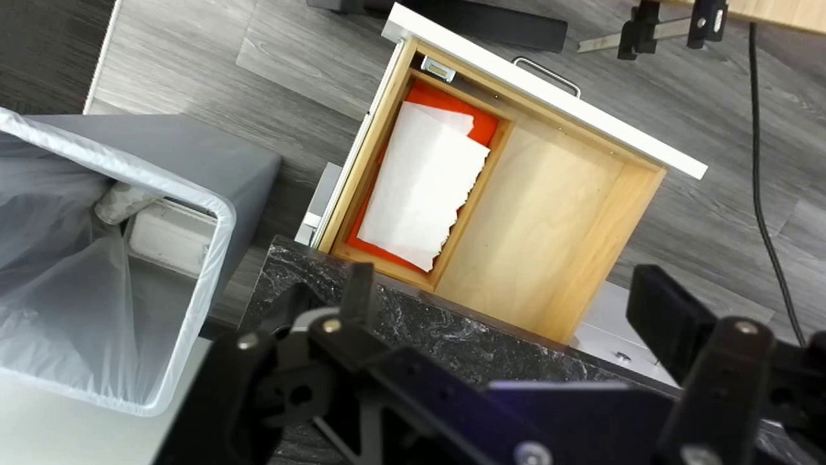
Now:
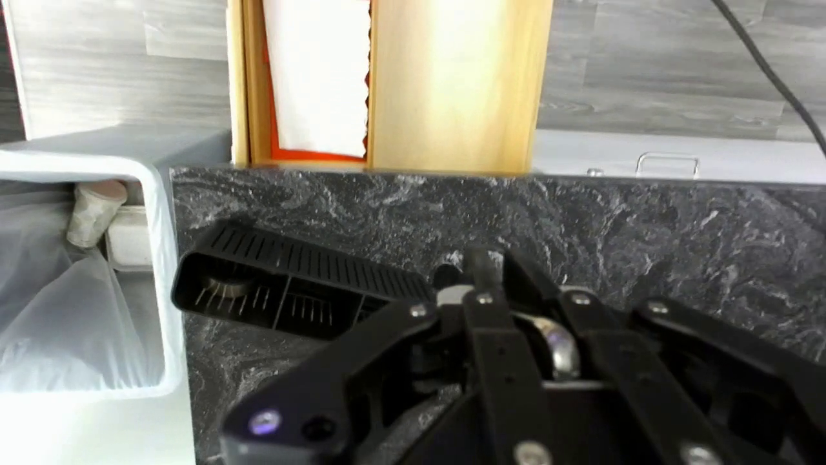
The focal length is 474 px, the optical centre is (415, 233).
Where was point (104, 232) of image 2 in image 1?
[132, 216]
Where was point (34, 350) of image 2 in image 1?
[37, 325]
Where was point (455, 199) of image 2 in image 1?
[506, 354]
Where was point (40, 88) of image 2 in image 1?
[122, 55]
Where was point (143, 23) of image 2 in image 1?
[244, 36]
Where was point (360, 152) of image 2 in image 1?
[426, 267]
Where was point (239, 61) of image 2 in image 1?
[362, 163]
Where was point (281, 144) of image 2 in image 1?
[359, 235]
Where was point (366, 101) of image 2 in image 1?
[451, 227]
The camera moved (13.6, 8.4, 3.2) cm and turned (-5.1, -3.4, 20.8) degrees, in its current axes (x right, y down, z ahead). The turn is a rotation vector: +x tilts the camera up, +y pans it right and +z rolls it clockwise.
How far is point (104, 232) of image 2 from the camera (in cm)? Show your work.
In image 1: (132, 216)
Lens distortion: small
With the camera's turn undone = (132, 216) rotated by (5.1, 3.4, -20.8) degrees = (173, 269)
Shift in x = 173 - 104 = 69 px
Pixels from centre = 173 - 415 = -242 px
Depth = (focal length * move right - pixels from centre * move ahead) / shift = (474 * 13.6 - (-242) * 3.2) / 69 = (6446.4 - (-774.4)) / 69 = 7220.8 / 69 = 104.6 cm
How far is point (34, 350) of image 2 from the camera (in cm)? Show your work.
In image 1: (37, 325)
Lens distortion: small
With the camera's turn undone = (37, 325) rotated by (5.1, 3.4, -20.8) degrees = (134, 394)
Shift in x = 134 - 34 = 100 px
Pixels from centre = 134 - 415 = -281 px
Depth = (focal length * move right - pixels from centre * move ahead) / shift = (474 * 13.6 - (-281) * 3.2) / 100 = (6446.4 - (-899.2)) / 100 = 7345.6 / 100 = 73.5 cm
